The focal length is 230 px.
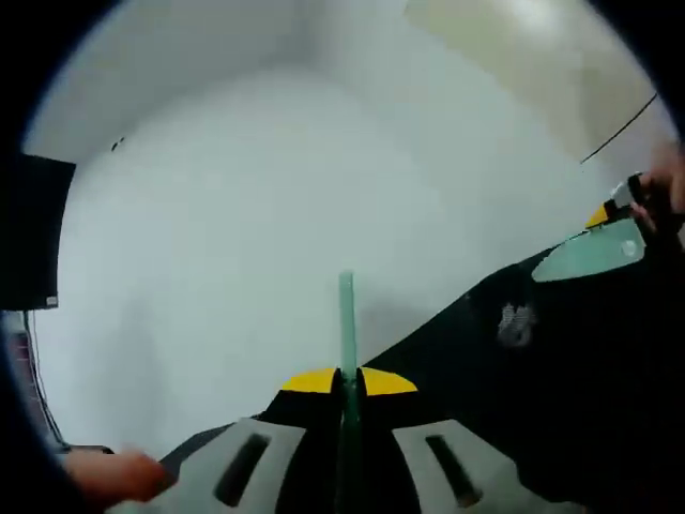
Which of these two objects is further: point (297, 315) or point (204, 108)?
point (204, 108)

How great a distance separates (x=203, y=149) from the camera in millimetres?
683

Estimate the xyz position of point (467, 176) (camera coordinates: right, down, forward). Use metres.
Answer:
(0.418, -0.301, 0.680)

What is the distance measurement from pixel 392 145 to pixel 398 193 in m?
0.25

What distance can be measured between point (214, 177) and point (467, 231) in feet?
3.16

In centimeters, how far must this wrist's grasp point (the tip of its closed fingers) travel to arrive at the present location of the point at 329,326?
52.0

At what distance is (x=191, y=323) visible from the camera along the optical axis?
535 mm

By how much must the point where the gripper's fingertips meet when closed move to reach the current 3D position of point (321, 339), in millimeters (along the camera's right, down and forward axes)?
(-74, 170, 485)

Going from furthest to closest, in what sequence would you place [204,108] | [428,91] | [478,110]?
[204,108], [428,91], [478,110]

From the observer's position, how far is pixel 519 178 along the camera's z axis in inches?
19.72

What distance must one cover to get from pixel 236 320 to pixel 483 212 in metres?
0.87

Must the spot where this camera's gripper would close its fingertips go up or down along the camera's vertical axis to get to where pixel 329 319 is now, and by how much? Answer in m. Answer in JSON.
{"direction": "down", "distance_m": 0.115}

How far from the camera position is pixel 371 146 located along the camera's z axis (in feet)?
2.73

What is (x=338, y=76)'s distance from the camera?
0.94 m

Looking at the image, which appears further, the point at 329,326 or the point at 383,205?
the point at 383,205

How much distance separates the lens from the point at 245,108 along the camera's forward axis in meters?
0.77

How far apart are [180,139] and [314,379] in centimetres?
108.7

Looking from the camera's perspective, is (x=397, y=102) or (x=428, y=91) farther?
(x=397, y=102)

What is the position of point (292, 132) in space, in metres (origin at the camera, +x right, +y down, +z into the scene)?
(-0.222, -0.513, 0.777)

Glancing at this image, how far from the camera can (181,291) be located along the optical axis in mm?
550

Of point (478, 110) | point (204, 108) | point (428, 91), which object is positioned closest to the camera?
point (478, 110)

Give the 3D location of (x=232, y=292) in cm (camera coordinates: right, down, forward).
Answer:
(-33.4, 9.1, 59.0)

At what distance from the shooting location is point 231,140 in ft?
2.35

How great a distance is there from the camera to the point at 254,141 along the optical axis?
73.2 cm

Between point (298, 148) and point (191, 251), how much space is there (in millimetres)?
526

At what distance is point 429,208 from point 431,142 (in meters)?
0.26

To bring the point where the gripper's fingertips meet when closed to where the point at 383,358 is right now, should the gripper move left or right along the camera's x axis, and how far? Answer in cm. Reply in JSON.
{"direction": "right", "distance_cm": 9.7}
